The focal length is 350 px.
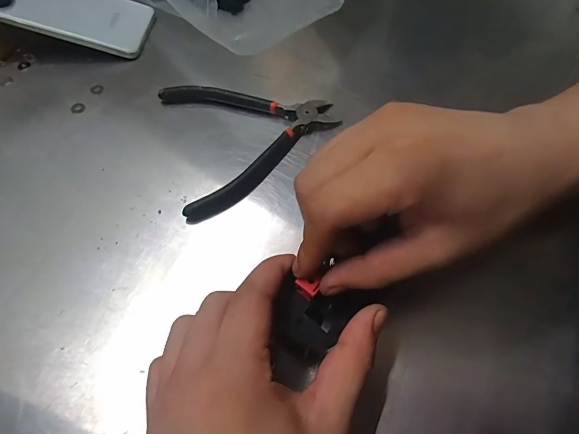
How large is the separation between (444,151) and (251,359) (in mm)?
112

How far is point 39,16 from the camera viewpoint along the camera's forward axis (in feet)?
1.056

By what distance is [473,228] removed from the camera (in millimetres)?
154

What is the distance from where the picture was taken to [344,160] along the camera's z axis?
0.158 metres

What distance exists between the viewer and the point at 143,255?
23.8 cm

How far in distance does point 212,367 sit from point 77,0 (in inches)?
14.84

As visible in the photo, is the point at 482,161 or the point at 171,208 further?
the point at 171,208

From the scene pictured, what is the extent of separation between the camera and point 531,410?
351 mm

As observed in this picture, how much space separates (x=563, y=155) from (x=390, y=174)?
8.3 cm

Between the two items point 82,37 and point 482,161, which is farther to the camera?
point 82,37

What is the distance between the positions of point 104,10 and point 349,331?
377 millimetres

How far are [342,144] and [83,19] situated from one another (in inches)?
12.45

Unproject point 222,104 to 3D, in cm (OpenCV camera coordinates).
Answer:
(-5.8, -9.8, 30.5)

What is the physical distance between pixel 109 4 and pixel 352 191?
35.3 centimetres

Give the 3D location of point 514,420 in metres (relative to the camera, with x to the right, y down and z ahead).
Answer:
(0.224, 0.203, 0.351)

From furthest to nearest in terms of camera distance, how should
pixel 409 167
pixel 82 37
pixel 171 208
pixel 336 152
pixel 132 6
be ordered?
pixel 132 6
pixel 82 37
pixel 171 208
pixel 336 152
pixel 409 167

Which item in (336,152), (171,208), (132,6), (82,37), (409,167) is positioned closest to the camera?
(409,167)

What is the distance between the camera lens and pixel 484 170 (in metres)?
0.143

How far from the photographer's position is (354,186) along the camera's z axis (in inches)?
5.71

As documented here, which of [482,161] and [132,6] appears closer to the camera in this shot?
[482,161]

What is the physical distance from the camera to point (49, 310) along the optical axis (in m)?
0.285

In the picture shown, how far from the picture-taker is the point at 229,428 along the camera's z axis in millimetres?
124

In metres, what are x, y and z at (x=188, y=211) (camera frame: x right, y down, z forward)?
(-0.071, -0.004, 0.247)
